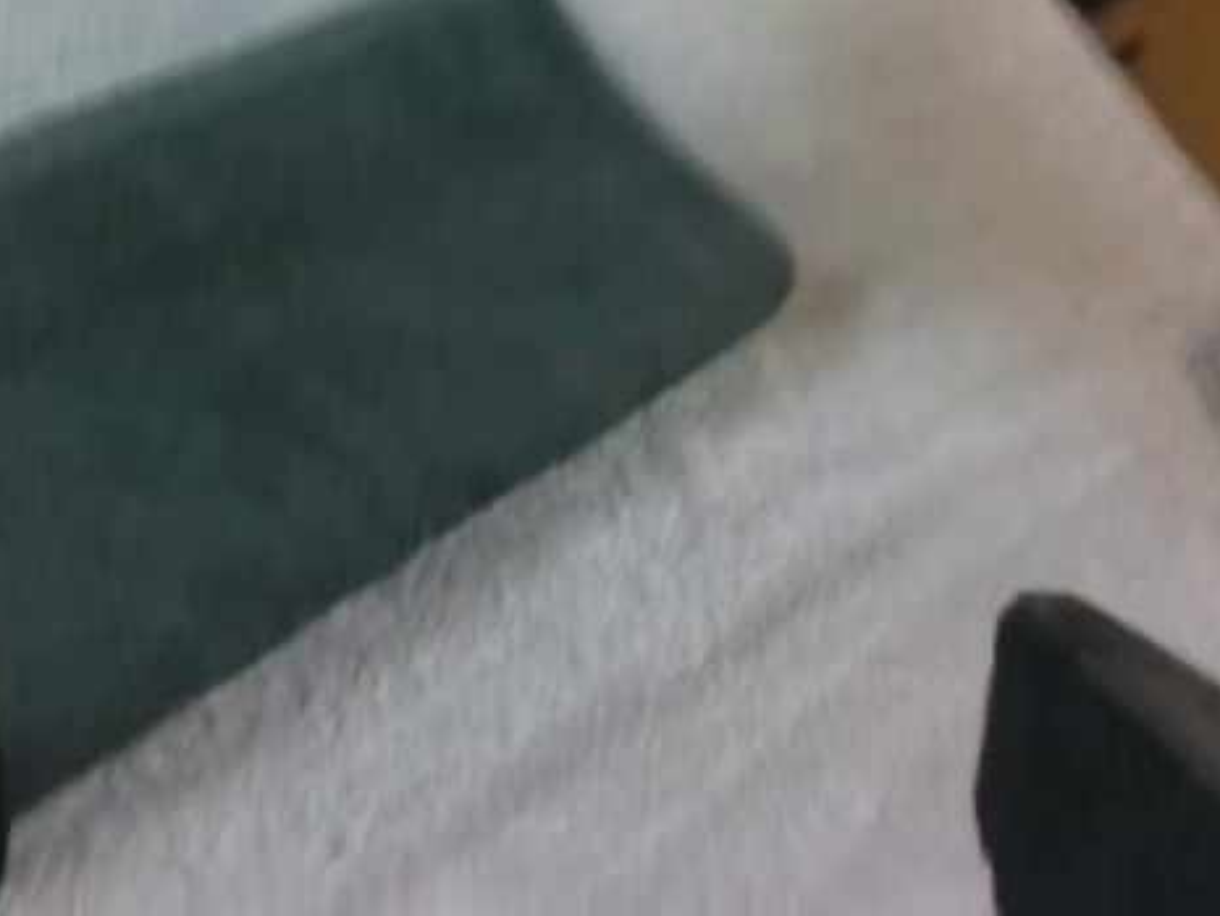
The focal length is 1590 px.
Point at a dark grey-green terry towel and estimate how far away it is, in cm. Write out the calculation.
Pixel: (101, 397)
Endpoints: (64, 117), (360, 585)
Apparent size = sqrt((360 - 64)^2 + (585 - 117)^2) = 554 px
Actual size: about 13.9 cm
Distance from the camera = focal length * actual size / apparent size = 1590 * 13.9 / 554 = 39.9 cm
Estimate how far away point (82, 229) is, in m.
0.391
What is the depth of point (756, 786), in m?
0.401
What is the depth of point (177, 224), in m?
0.403
